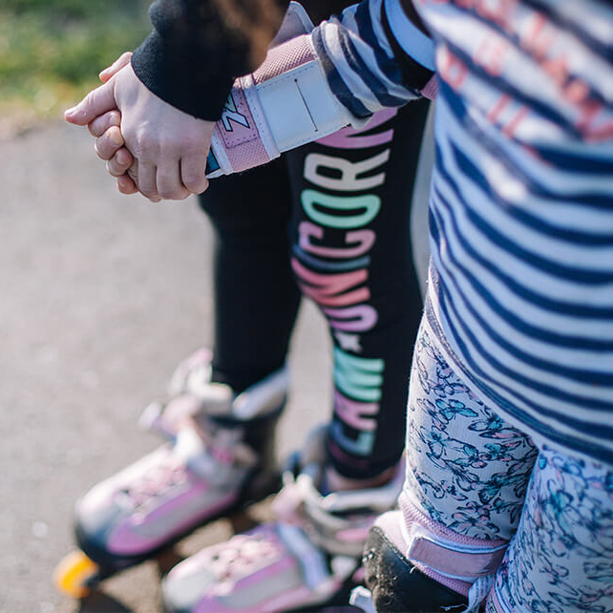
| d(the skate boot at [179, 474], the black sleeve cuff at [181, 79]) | 20 inches |
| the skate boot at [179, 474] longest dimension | 13 inches |
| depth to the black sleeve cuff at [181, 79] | 25 inches |
